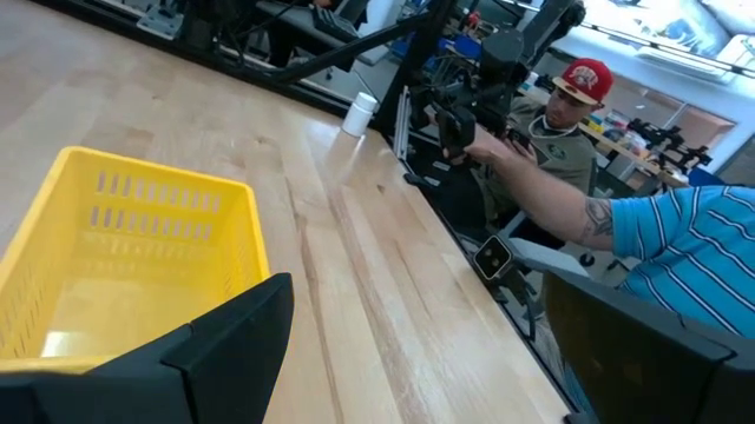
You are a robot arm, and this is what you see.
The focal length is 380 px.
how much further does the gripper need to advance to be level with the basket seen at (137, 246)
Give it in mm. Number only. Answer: 144
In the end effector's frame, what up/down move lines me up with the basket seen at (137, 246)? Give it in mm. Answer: 55 down
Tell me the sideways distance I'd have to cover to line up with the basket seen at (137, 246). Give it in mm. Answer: 181 left
